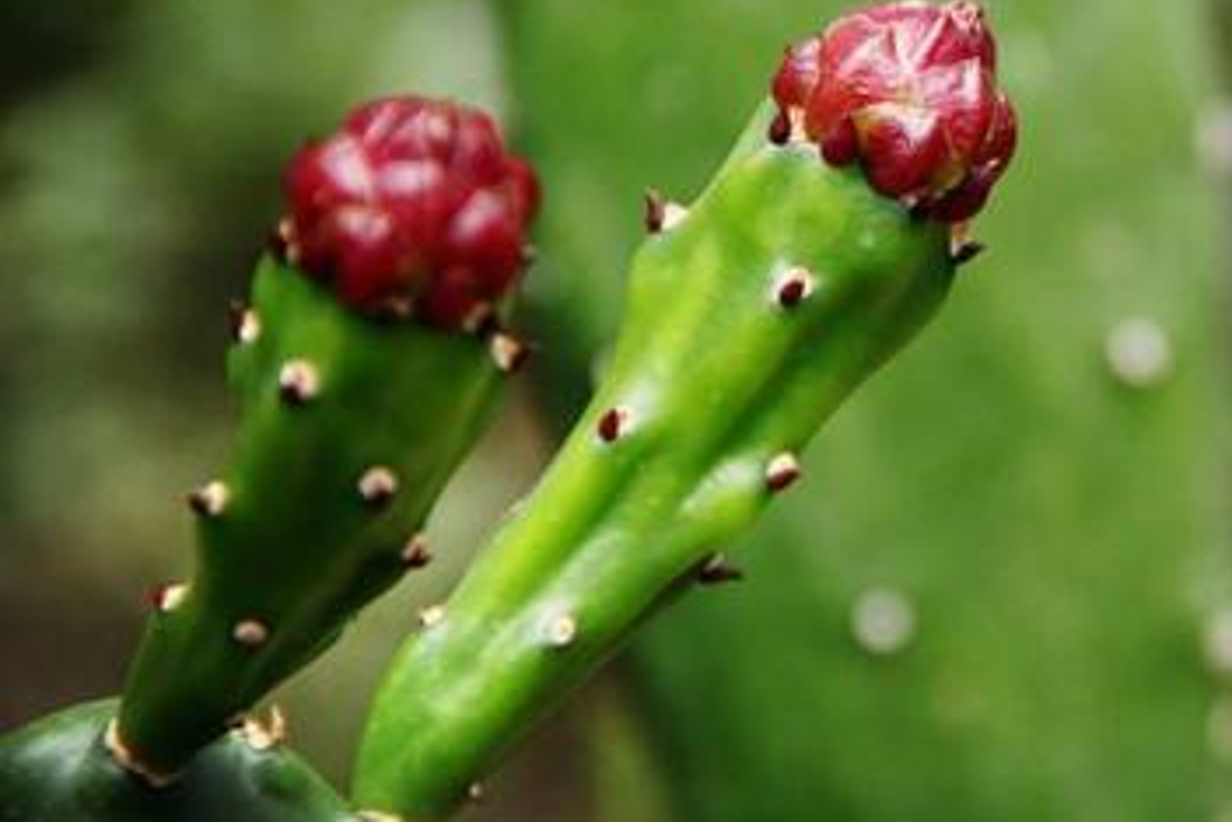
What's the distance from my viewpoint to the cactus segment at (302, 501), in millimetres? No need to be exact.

289 mm

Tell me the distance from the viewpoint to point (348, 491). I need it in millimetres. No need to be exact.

289 mm

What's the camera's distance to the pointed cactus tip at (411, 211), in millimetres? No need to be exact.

275 mm

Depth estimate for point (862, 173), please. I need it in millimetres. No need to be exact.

289 mm

